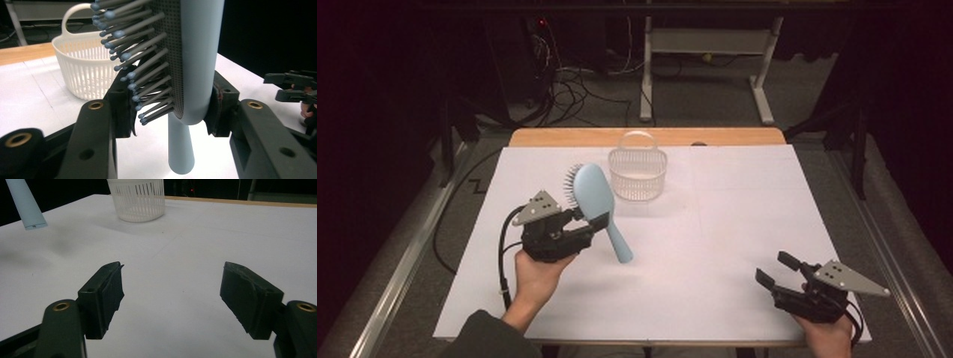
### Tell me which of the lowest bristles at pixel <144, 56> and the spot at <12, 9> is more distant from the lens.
the spot at <12, 9>

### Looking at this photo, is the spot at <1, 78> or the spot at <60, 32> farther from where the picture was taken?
the spot at <60, 32>

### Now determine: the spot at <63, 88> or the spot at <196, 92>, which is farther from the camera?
the spot at <63, 88>

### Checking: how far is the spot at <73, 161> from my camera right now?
5.0 centimeters

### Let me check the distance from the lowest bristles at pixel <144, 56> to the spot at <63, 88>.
28.8 centimeters

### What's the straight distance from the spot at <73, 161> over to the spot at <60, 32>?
207.9 centimeters

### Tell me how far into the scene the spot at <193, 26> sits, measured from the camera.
6.4 centimeters

